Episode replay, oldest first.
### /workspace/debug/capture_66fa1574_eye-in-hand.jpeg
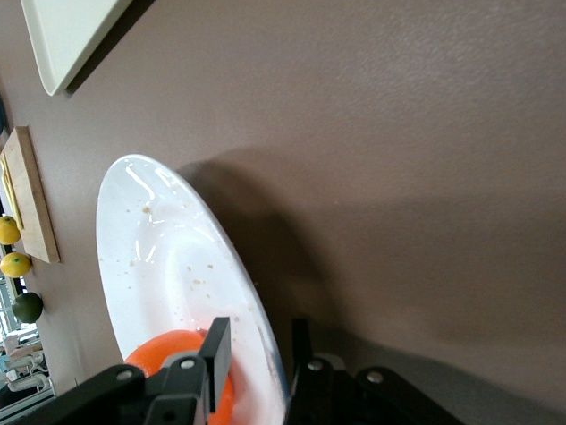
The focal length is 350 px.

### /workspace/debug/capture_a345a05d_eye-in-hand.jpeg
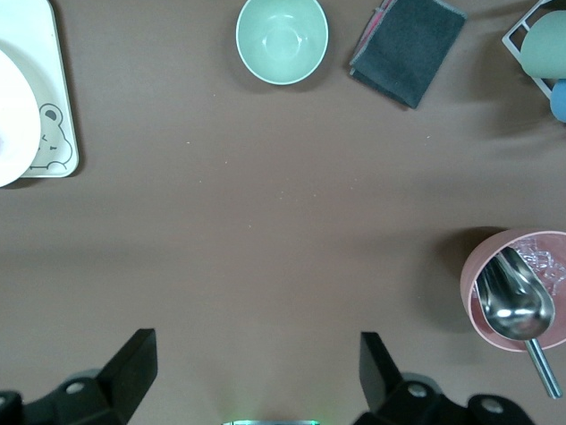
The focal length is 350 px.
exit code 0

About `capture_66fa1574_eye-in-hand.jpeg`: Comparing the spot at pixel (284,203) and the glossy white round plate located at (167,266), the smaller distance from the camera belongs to the spot at pixel (284,203).
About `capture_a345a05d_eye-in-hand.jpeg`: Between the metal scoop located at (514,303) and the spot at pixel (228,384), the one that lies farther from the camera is the spot at pixel (228,384).
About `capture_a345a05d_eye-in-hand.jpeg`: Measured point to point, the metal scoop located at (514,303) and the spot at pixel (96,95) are 71.9 centimetres apart.
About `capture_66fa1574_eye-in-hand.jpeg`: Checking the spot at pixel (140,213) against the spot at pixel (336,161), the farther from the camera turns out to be the spot at pixel (140,213).
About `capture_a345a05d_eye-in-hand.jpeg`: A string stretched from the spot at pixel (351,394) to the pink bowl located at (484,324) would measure 28.7 centimetres.
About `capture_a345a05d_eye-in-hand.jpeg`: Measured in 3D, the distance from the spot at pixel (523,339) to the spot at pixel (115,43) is 75.1 centimetres.
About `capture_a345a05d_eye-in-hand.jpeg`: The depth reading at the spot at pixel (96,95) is 52.4 centimetres.
